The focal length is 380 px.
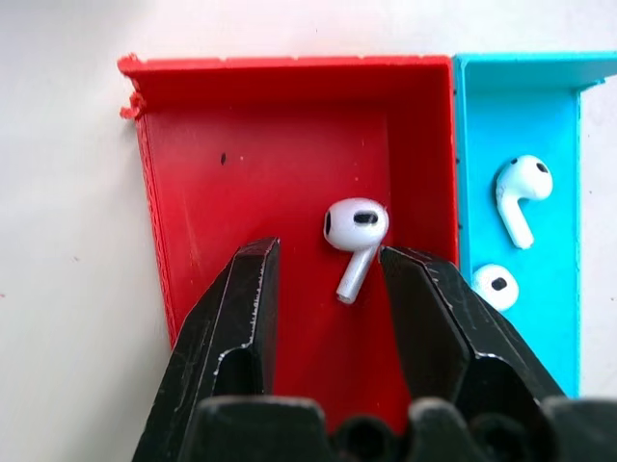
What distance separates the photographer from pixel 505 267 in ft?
0.422

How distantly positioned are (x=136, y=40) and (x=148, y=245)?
2.22 inches

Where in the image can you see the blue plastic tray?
[549, 115]

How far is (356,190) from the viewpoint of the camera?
0.116m

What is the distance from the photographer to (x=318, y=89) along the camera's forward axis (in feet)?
0.324

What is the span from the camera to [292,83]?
92 mm

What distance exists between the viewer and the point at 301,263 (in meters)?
0.114

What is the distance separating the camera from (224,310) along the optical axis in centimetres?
6.6

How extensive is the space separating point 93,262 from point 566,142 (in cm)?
15.7

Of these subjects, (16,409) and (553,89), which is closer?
(16,409)

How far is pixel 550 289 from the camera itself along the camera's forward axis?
0.135m

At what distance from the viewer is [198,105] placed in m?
0.104

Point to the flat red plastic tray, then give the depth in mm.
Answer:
[240, 172], 108 mm

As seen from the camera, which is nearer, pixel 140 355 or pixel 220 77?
pixel 220 77

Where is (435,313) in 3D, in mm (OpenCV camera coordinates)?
(24, 15, 69)

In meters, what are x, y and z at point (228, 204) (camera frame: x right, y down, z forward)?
(-0.021, -0.007, 0.108)

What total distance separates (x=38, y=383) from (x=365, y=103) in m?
0.121

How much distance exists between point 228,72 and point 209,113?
0.026 metres

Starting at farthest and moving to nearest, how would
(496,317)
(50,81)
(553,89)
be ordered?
(553,89) → (50,81) → (496,317)
